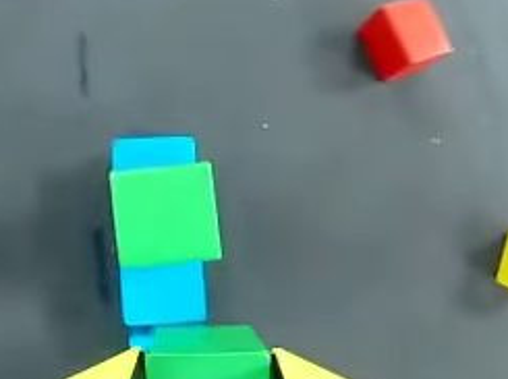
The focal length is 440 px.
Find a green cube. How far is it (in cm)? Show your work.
Location: (166, 216)
Endpoints: (115, 221), (216, 210)
Size in the image = √((216 − 115)² + (221 − 210)²) = 102 px
Physical size ≈ 3.0 cm
Depth = focal length × physical size / size in the image = 440 × 3.0 / 102 = 12.9 cm
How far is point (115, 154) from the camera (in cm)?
15.6
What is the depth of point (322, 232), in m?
0.19
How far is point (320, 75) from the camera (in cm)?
19.9
